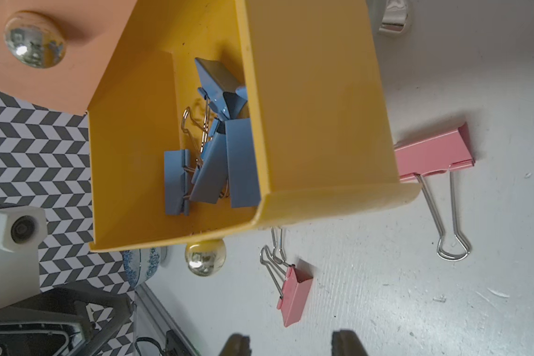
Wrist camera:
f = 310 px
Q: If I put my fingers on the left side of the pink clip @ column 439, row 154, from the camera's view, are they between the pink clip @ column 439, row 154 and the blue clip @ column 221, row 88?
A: yes
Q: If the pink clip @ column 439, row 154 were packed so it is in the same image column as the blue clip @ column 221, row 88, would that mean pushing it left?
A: yes
